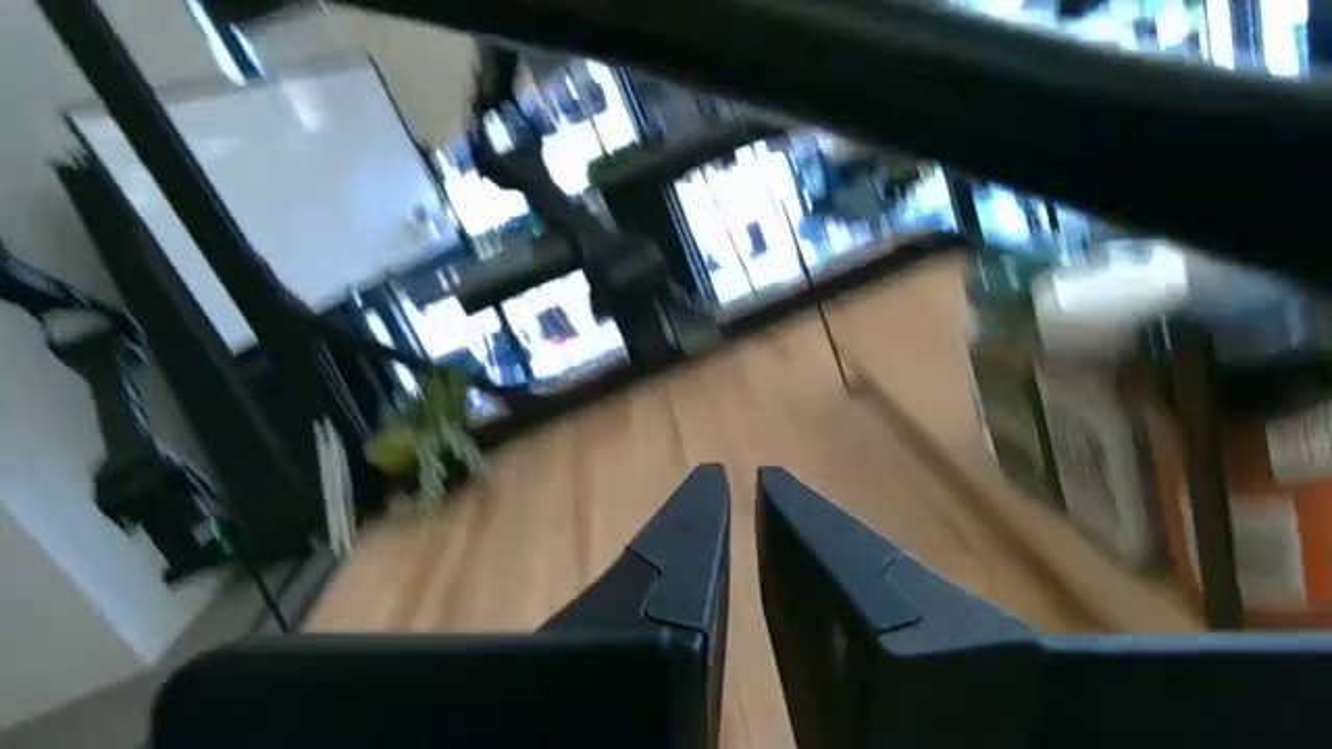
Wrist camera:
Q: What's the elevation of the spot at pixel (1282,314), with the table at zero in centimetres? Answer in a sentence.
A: Relative to the table, the height of the spot at pixel (1282,314) is 15.2 centimetres.
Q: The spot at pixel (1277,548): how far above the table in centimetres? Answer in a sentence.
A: Measured up from the table, the spot at pixel (1277,548) is at 8.5 centimetres.
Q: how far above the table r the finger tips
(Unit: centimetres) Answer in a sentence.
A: To bring its tips level with the table, the hand must descend 20.3 centimetres.
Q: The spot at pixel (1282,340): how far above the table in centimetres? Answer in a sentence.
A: Measured up from the table, the spot at pixel (1282,340) is at 15.0 centimetres.
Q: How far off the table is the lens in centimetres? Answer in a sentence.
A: The camera is 26.1 centimetres above the table.
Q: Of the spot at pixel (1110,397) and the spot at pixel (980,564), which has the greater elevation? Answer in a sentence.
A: Of the spot at pixel (1110,397) and the spot at pixel (980,564), the spot at pixel (1110,397) is higher.
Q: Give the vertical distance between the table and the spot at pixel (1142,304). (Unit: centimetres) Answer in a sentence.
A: The spot at pixel (1142,304) is 15.5 centimetres above the table.
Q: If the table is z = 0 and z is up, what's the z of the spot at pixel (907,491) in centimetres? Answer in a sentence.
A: Relative to the table, the height of the spot at pixel (907,491) is 0.0 centimetres.
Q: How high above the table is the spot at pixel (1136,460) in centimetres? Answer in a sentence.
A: Relative to the table, the height of the spot at pixel (1136,460) is 10.0 centimetres.
